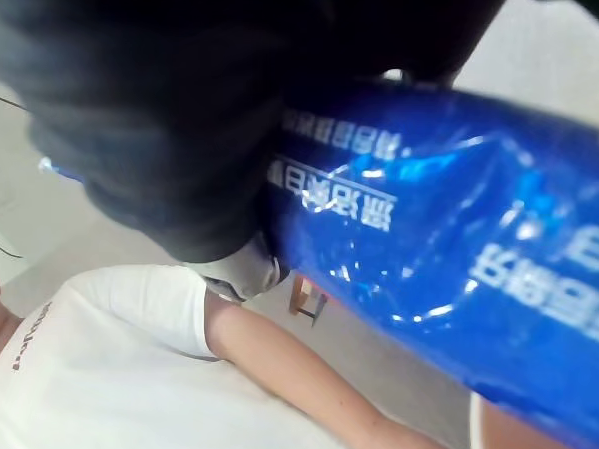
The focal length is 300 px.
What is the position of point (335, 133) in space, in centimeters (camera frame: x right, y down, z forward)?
(0.7, -1.9, 6.4)

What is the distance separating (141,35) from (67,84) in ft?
0.04

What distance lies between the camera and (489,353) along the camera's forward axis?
53 mm

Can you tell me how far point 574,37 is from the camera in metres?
0.25

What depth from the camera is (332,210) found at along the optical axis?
6.7 centimetres

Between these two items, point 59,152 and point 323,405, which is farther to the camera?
point 323,405

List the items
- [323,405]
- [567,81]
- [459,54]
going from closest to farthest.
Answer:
[459,54] → [567,81] → [323,405]

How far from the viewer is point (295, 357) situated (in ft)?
1.52

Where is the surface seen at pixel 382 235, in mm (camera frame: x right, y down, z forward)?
(17, 2, 62)

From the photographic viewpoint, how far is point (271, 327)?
49.3 centimetres

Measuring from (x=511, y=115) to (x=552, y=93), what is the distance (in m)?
0.32

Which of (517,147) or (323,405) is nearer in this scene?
(517,147)

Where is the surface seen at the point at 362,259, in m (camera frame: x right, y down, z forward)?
(0.014, 0.008, 0.066)

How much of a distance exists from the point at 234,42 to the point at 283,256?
52 millimetres

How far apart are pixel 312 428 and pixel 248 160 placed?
48.5cm

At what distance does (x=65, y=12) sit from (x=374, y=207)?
54 millimetres

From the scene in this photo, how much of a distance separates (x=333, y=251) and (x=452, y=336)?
2.9 cm

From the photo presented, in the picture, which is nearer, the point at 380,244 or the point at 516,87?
the point at 380,244

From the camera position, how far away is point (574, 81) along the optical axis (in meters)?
0.27

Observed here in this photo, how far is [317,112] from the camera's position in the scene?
6.6 cm

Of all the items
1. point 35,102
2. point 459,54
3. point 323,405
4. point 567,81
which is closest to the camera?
point 35,102

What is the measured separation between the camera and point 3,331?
1.598ft

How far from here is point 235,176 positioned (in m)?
0.06
